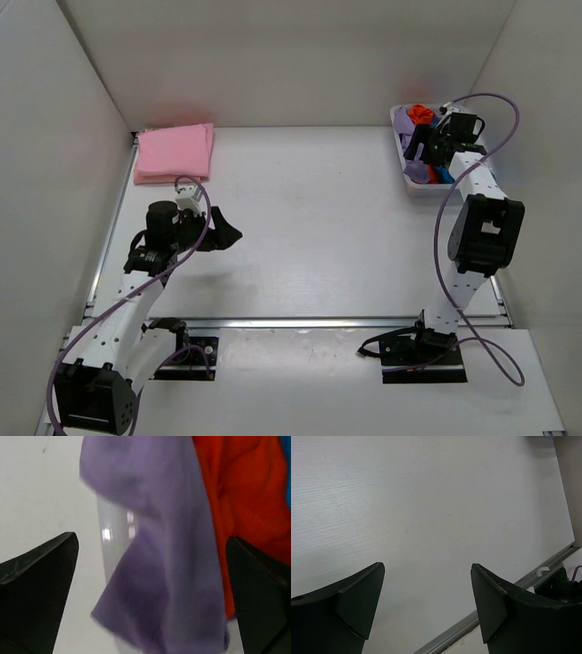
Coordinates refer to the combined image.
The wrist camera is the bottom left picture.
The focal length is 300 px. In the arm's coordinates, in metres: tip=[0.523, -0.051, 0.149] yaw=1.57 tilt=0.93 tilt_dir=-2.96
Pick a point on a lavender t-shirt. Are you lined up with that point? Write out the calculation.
Lavender t-shirt: at (148, 499)
Spot straight below the gripper: (190, 531)
Gap right in the picture ~ -0.007 m
Gap up in the picture ~ 0.024 m
Picture right, in the arm's axes = (cos(yaw), sin(yaw)) = (cos(1.57), sin(1.57)) = (0.001, 1.000)
Picture up, in the arm's axes = (-sin(yaw), cos(yaw)) = (-1.000, 0.001)
Move = gap right * picture right + gap up * picture up = -0.007 * (0.001, 1.000) + 0.024 * (-1.000, 0.001) = (-0.024, -0.007) m
New position = tip + move = (0.523, -0.051) + (-0.024, -0.007) = (0.499, -0.058) m
Length of the move = sqrt((-0.024)**2 + (-0.007)**2) = 0.025 m
Lined up (within 0.02 m)? 0.025 >= 0.02, so no
